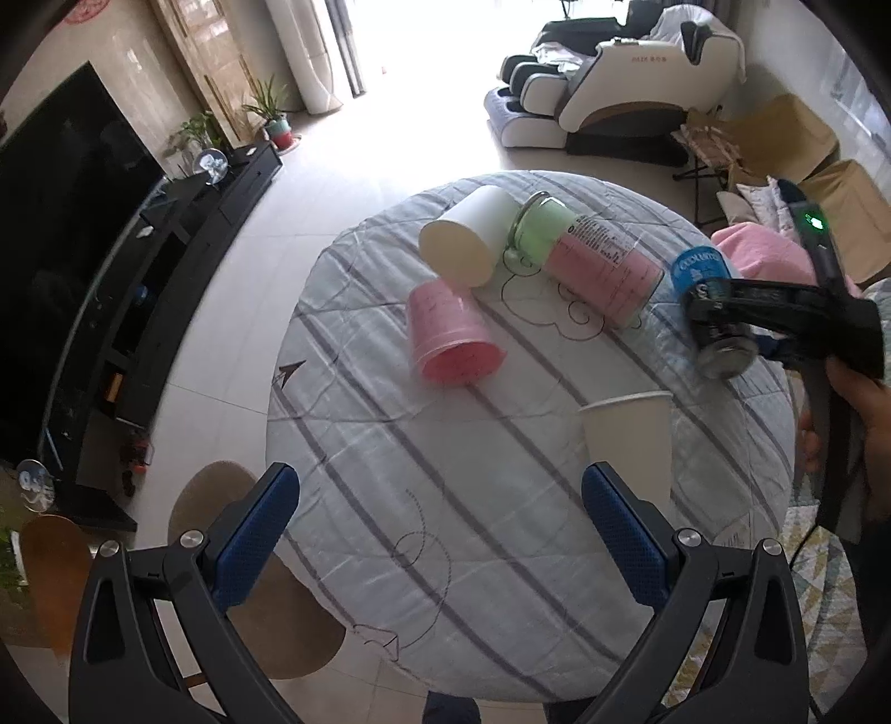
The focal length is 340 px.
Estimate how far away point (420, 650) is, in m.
0.195
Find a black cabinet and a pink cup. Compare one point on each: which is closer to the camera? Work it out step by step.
Black cabinet: pixel (184, 251), depth ≈ 111.7 cm
Pink cup: pixel (446, 340), depth ≈ 22.6 cm
Comparison: 22.6 < 111.7
Answer: pink cup
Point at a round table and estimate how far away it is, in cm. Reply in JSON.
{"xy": [446, 557], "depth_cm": 22.5}
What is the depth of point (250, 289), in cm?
126.9
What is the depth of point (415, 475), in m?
0.251
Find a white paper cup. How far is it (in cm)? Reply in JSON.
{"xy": [630, 440], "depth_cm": 19.1}
